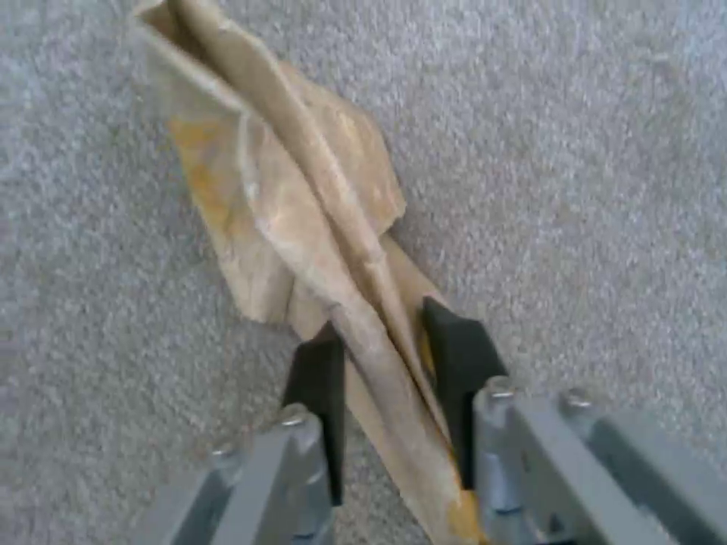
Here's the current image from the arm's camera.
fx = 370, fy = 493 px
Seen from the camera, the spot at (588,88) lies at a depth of 15.9 cm.
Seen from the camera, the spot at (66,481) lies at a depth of 12.1 cm.
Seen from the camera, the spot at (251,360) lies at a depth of 13.2 cm.
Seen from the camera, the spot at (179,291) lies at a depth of 13.0 cm.
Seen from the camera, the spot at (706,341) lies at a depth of 15.9 cm.
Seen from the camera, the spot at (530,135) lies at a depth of 15.3 cm.
